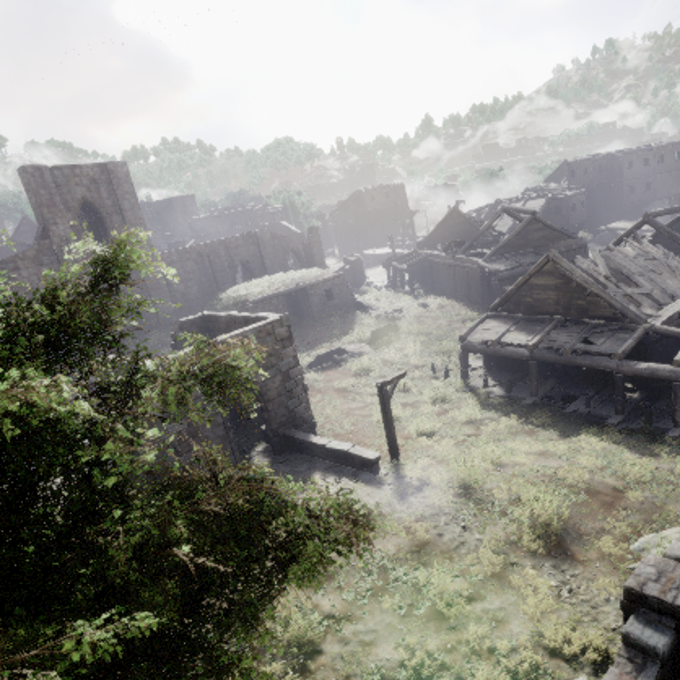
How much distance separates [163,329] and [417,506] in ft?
90.5

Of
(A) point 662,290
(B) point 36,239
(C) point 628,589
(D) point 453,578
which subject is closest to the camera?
(C) point 628,589

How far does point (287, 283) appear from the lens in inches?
1492

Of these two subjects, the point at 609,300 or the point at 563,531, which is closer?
the point at 563,531

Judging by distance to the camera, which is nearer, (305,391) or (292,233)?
(305,391)

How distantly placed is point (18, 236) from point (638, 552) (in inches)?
2726

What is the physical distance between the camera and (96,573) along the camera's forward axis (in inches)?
220

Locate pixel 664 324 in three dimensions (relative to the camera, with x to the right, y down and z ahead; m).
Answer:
(14.13, -0.68, 21.35)

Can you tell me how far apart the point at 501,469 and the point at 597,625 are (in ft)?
21.1

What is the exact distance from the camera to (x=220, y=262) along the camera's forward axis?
4253 cm

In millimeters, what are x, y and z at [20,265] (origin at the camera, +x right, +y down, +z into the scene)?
(-18578, -4071, 34046)

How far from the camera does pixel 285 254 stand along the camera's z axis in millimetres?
47004

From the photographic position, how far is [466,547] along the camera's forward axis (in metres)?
13.9

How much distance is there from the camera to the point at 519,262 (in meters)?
37.0

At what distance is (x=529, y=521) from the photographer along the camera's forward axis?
47.1 feet

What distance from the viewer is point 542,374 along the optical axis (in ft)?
85.2

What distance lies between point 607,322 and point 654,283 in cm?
390

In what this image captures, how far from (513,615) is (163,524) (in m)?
9.86

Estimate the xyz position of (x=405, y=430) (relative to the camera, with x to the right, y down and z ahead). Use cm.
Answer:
(298, 405, 2262)

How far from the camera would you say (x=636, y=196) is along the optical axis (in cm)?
6014

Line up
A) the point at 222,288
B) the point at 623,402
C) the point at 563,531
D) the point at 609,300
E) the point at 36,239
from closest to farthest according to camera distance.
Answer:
the point at 563,531 < the point at 623,402 < the point at 609,300 < the point at 36,239 < the point at 222,288

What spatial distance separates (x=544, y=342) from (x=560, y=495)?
10.4 meters

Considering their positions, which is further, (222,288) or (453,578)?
(222,288)
